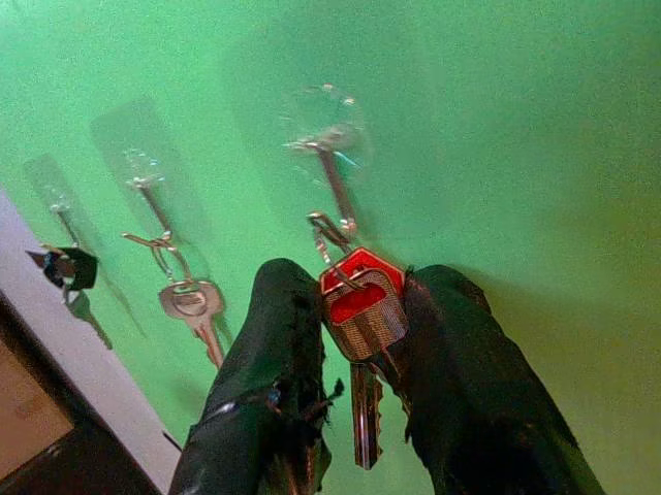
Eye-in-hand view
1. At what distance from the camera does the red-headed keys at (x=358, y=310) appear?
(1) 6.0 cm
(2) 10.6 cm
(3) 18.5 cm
2
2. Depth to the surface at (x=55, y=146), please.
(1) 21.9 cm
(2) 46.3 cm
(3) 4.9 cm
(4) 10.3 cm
1
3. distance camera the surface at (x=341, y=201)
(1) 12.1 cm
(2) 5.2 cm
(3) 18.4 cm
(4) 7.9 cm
1
